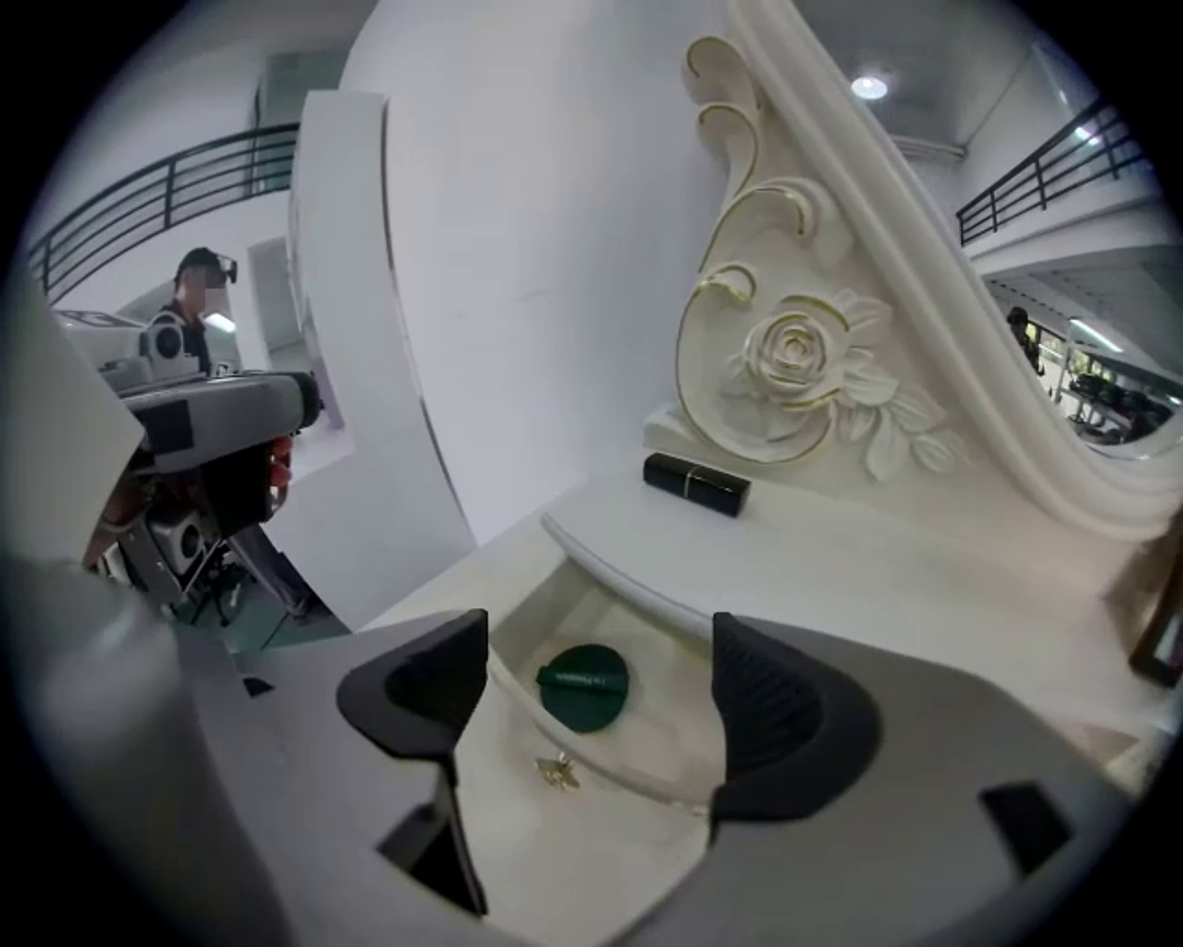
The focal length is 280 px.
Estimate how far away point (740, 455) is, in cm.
19.9
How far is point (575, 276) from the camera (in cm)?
28.2
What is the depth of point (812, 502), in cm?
17.2
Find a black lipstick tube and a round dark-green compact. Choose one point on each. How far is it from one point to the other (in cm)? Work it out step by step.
Black lipstick tube: at (699, 483), depth ≈ 17.7 cm
Round dark-green compact: at (585, 683), depth ≈ 15.0 cm
Difference in the image plane ≈ 14.4 cm
Depth difference = 17.7 - 15.0 = 2.7 cm
Straight-line distance = √(difference in the image plane² + depth difference²) = √(14.4² + 2.7²) = 14.7 cm
